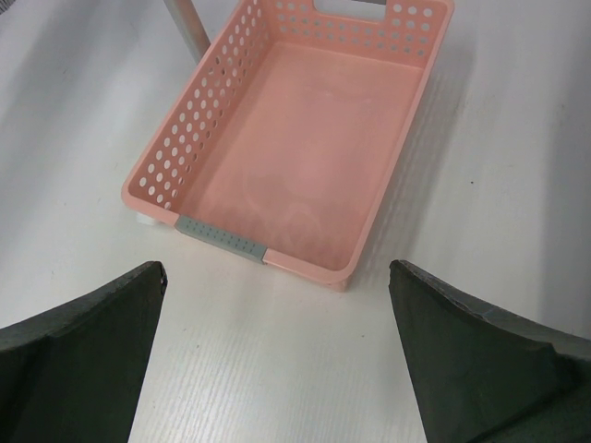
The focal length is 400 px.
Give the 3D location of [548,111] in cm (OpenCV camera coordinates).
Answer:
(24.9, -10.9, 40.2)

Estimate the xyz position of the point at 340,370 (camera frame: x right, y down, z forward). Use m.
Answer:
(0.037, 0.123, 0.331)

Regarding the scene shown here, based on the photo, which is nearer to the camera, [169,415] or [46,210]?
[169,415]

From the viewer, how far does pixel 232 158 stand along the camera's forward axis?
43.1 cm

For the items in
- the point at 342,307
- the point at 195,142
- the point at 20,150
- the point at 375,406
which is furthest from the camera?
the point at 20,150

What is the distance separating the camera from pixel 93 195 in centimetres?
44.1

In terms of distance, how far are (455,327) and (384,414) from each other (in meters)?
0.25

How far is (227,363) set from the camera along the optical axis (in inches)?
13.61

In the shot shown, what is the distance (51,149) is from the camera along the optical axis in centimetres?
47.9

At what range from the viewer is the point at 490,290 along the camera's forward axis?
13.41 inches

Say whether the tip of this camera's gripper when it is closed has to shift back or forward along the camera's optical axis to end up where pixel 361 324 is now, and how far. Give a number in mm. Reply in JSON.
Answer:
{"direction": "forward", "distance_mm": 195}

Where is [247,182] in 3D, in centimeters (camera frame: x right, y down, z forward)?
(-5.1, -4.1, 41.6)

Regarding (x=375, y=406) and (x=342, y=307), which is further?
(x=342, y=307)

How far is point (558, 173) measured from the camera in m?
0.37

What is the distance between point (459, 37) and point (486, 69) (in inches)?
2.16

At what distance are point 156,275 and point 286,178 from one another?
283 millimetres

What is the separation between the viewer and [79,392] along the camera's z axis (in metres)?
0.09

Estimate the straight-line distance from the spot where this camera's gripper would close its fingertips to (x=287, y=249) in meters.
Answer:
0.23

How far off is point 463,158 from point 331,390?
250mm

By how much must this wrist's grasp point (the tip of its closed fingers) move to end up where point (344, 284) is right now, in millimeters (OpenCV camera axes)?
(51, 38, 201)

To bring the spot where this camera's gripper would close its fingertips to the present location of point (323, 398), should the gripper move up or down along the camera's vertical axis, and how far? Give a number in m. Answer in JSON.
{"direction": "down", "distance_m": 0.126}

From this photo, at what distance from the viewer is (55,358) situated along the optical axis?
0.08m

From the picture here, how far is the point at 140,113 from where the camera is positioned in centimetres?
48.2

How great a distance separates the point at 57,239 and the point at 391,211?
1.164 feet

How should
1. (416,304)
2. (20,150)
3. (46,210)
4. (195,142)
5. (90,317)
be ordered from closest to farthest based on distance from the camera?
(90,317) → (416,304) → (195,142) → (46,210) → (20,150)

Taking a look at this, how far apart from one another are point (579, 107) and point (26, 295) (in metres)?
0.59

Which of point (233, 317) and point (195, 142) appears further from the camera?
point (195, 142)
